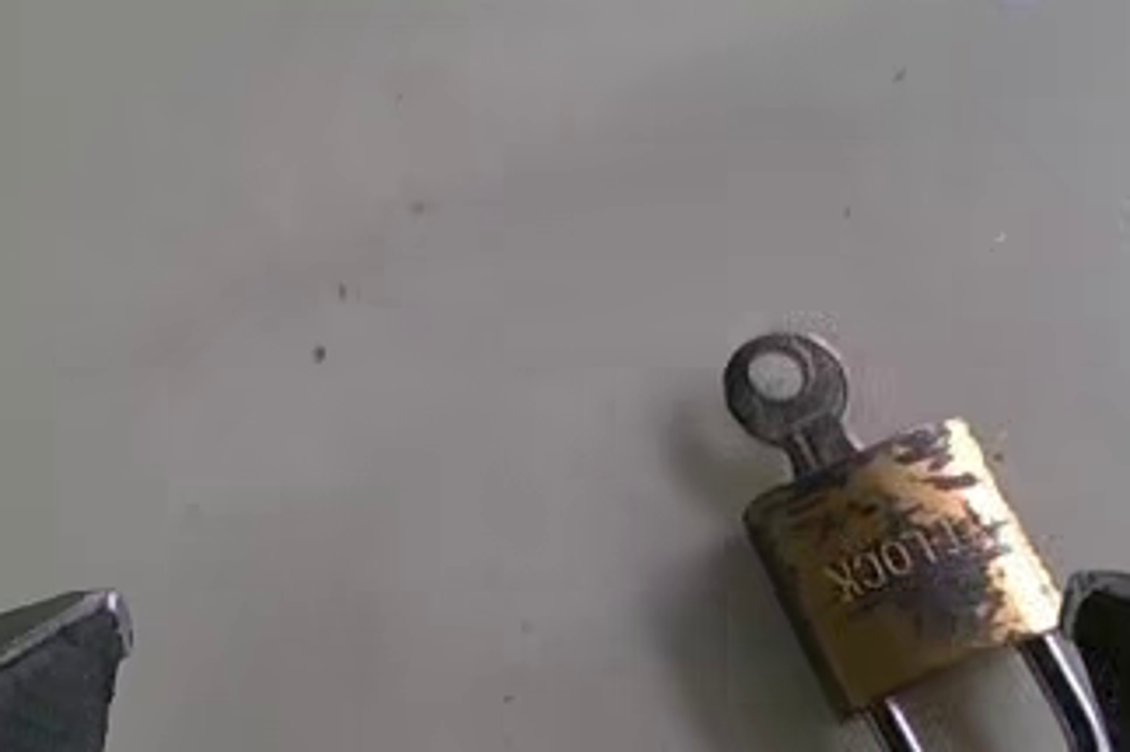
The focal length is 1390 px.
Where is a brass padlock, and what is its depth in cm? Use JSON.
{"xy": [904, 568], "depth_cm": 13.0}
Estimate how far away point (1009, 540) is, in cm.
13.1
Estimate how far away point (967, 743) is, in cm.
12.8
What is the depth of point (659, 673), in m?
0.133
